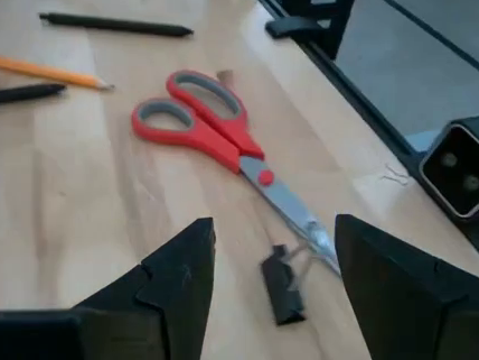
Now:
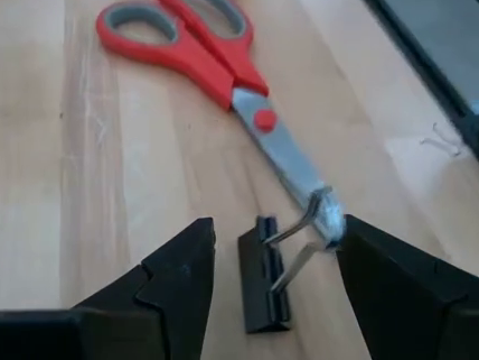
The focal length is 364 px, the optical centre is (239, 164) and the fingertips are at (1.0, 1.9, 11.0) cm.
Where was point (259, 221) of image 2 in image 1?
[274, 249]
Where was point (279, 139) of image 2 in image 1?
[277, 189]
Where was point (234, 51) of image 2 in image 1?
[235, 128]
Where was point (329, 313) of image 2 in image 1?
[330, 304]
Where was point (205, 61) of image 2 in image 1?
[216, 139]
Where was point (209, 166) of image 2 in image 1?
[232, 216]
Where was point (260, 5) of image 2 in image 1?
[246, 86]
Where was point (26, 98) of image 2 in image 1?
[90, 181]
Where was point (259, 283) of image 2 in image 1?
[279, 288]
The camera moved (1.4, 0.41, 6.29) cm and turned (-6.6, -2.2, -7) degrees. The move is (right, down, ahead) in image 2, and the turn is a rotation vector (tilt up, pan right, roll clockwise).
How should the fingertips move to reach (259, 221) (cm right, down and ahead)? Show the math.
In image 1: (274, 249)
Lens distortion: small
With the camera's turn undone = (274, 249) rotated by (6.6, 2.2, 7) degrees = (279, 210)
Disparity in x = 279 − 259 = 20 px
Pixels from centre = 279 − 239 = 40 px
Depth = (focal length × move right − pixels from centre × move ahead) / disparity = (364 × 1.4 − 40 × 6.29) / 20 = (509.6 − 251.6) / 20 = 258 / 20 = 12.9 cm
Right of the camera = (x − centre x) × depth / focal length = (259 − 239) × 12.9 / 364 = 0.7 cm
Down from the camera = (y − centre y) × depth / focal length = (221 − 164) × 12.9 / 364 = 2.0 cm
From the fingertips = (right, down, depth) − fingertips = (0.7, 2.0, 12.9) − (1.0, 1.9, 11.0) = (-0.3, 0.1, 1.9) cm
Would closing now pinch that exact spot? no
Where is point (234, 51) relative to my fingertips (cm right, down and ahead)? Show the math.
In image 1: (235, 128)
Lens distortion: small
With the camera's turn undone = (235, 128) rotated by (6.6, 2.2, 7) degrees = (256, 86)
Disparity in y = 86 − 51 = 35 px
Pixels from centre = 86 − 164 = -78 px
Depth = (focal length × move down − pixels from centre × move ahead) / disparity = (364 × 0.41 − (-78) × 6.29) / 35 = (149.24 − (-490.62)) / 35 = 639.86 / 35 = 18.3 cm
Right of the camera = (x − centre x) × depth / focal length = (234 − 239) × 18.3 / 364 = -0.3 cm
Down from the camera = (y − centre y) × depth / focal length = (51 − 164) × 18.3 / 364 = -5.7 cm
From the fingertips = (right, down, depth) − fingertips = (-0.3, -5.7, 18.3) − (1.0, 1.9, 11.0) = (-1.3, -7.6, 7.3) cm
Would closing now pinch that exact spot? no
